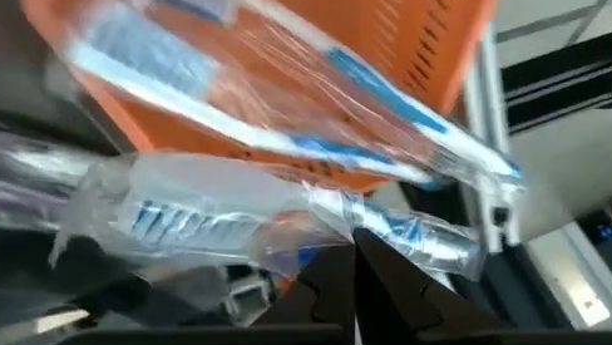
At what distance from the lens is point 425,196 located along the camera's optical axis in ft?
0.747

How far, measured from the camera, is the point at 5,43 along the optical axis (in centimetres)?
13.8

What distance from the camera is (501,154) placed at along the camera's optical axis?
0.183 metres

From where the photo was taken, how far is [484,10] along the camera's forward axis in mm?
121

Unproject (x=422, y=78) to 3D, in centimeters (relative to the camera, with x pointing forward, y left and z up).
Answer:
(16.3, -4.7, 3.8)

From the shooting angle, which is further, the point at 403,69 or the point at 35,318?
the point at 35,318

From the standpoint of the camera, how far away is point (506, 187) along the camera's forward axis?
0.638ft

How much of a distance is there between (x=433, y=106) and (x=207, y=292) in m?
0.145

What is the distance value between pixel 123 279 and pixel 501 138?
0.660 ft

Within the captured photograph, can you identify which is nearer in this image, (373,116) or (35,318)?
(373,116)

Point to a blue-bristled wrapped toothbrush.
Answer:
(178, 223)

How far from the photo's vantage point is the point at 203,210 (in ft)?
0.342

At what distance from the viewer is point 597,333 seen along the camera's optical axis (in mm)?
35

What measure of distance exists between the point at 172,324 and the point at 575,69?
30.4cm

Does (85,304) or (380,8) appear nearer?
(380,8)

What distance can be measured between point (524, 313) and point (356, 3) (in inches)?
6.58

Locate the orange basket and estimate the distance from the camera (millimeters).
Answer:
(434, 28), 142 millimeters

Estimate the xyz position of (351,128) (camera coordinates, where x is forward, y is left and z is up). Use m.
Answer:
(0.150, -0.017, 0.016)

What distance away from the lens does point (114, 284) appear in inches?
8.31
